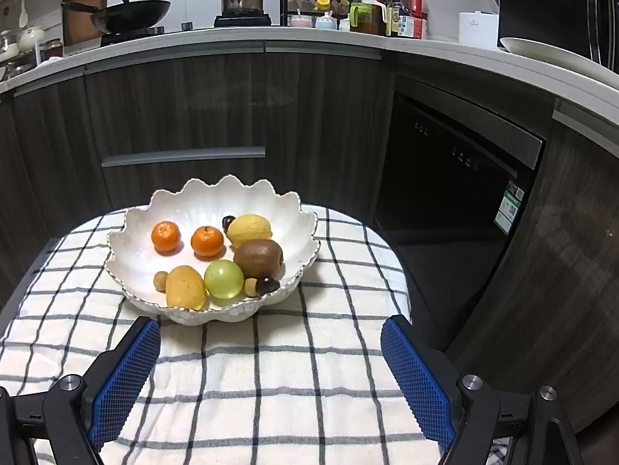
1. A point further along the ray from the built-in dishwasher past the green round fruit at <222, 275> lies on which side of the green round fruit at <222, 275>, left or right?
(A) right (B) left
B
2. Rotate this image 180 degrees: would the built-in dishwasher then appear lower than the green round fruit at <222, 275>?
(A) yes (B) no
A
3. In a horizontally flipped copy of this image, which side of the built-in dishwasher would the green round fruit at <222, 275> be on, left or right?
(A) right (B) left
A
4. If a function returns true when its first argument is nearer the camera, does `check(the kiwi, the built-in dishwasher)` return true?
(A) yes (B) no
A
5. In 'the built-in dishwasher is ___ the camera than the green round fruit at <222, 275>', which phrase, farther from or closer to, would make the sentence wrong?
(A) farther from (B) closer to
B
